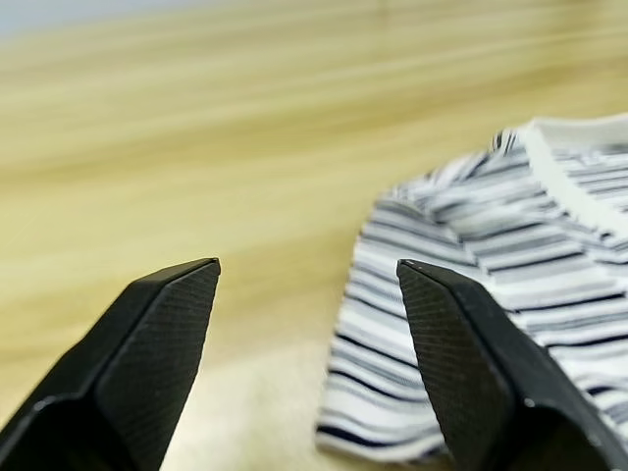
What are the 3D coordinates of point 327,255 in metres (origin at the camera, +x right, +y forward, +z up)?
(0.006, 0.151, -0.002)

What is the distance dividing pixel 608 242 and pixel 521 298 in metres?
0.060

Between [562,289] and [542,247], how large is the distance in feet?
0.071

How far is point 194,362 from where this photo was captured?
82 millimetres

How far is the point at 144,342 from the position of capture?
59 millimetres

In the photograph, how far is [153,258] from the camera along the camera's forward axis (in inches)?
6.24

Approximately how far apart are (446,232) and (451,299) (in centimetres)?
10.0

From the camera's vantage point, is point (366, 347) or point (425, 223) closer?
point (366, 347)

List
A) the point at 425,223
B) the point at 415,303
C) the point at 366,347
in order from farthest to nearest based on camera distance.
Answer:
the point at 425,223 → the point at 366,347 → the point at 415,303

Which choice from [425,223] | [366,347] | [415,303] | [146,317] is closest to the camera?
[146,317]

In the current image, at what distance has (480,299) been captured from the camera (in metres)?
0.065

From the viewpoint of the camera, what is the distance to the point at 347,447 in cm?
9.9

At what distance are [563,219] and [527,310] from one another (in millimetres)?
61

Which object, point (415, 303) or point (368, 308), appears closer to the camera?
point (415, 303)

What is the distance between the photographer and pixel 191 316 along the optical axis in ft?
0.264

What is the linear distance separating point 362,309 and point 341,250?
1.37 inches

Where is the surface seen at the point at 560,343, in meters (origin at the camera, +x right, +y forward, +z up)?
(0.096, 0.116, -0.036)

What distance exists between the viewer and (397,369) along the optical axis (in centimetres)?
11.4

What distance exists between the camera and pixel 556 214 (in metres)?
0.152

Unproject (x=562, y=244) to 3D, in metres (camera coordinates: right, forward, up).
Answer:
(0.116, 0.140, 0.003)

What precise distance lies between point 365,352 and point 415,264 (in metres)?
0.046

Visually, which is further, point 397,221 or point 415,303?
point 397,221

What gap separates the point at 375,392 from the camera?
0.110 metres
